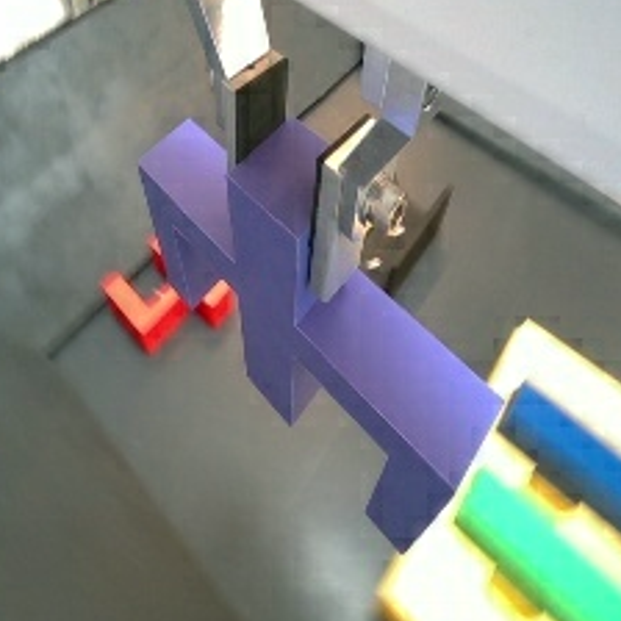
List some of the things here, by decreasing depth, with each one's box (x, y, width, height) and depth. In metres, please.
red plastic block: [147, 236, 19, 41]; 0.484 m
red plastic block: [197, 280, 39, 47]; 0.452 m
red plastic block: [100, 272, 89, 80]; 0.438 m

